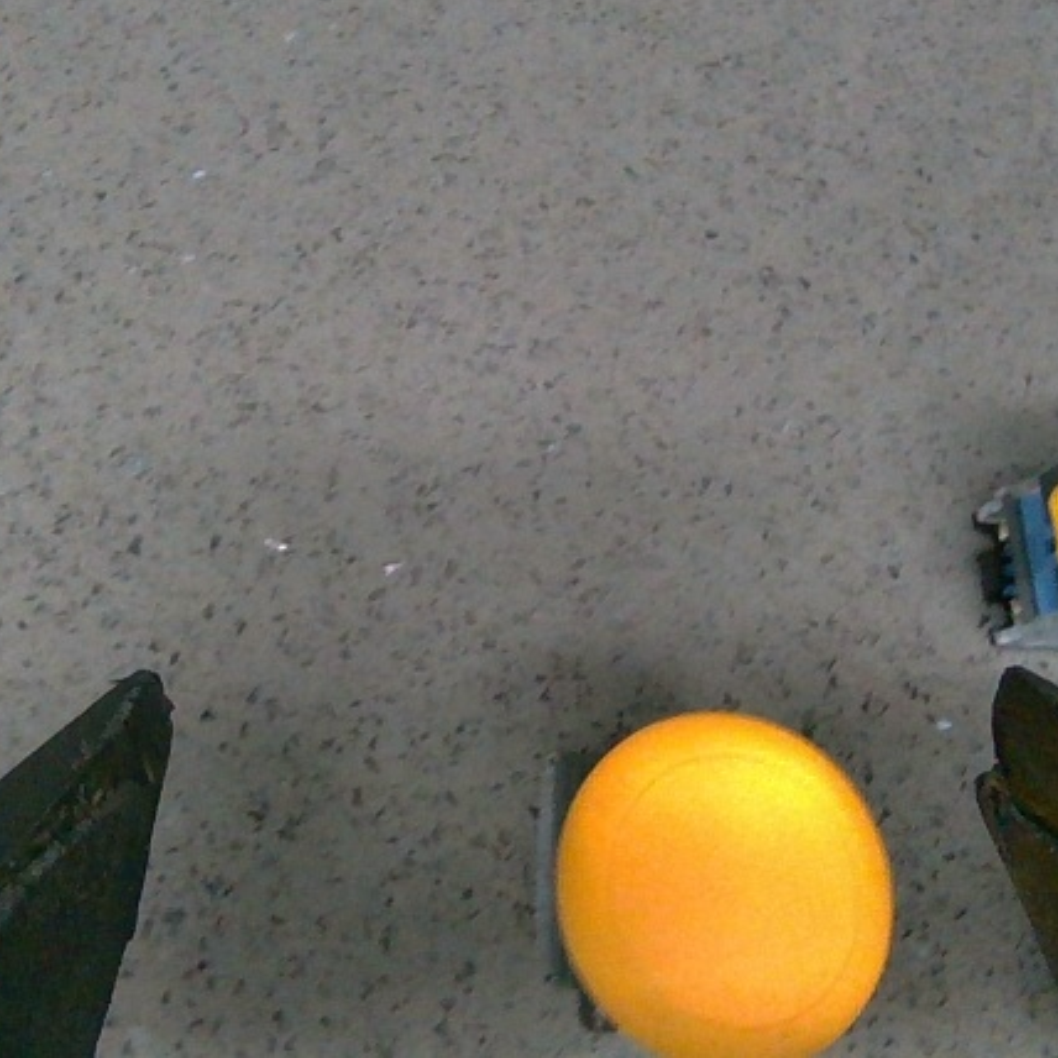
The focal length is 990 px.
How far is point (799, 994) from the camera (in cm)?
10.1
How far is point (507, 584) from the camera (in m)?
0.191
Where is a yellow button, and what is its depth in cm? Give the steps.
Pixel: (725, 881)
Edges: (557, 884), (893, 884)
Span in the image = 893 - 557 = 336 px
Real span ≈ 3.7 cm
Distance = focal length · real span / span in the image = 990 · 3.7 / 336 = 10.9 cm
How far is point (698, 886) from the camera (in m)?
0.105
